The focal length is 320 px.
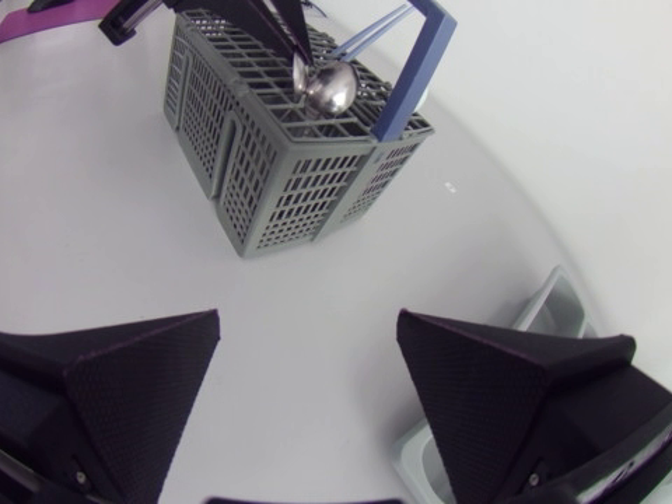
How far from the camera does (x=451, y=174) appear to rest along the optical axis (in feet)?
1.558

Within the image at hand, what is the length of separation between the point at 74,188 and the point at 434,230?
0.379 meters

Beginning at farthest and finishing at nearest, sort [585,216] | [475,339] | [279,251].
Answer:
[585,216] > [279,251] > [475,339]

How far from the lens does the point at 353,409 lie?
211mm

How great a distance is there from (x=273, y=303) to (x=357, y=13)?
87.6 cm

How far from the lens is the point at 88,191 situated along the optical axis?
0.203 meters

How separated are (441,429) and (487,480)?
0.024 m

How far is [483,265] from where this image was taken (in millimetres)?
378

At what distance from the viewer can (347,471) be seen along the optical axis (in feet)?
0.600

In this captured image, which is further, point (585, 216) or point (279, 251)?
point (585, 216)

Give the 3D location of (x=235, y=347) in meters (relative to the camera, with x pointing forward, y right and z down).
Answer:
(0.201, -0.066, 0.065)

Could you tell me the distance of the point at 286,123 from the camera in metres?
0.153

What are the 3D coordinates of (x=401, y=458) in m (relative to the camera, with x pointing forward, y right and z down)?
(0.172, 0.044, 0.134)

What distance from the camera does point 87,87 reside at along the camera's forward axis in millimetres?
256

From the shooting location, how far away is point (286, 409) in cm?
19.2

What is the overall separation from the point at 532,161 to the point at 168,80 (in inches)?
26.37

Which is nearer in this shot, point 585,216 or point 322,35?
point 322,35

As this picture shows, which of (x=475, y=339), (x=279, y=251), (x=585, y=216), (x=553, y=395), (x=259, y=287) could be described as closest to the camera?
(x=553, y=395)

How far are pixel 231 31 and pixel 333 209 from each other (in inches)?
6.65

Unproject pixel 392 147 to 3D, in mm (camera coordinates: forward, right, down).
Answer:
(200, 38, -68)

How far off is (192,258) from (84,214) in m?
0.100

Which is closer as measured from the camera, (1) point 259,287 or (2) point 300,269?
(1) point 259,287

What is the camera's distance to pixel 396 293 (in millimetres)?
289
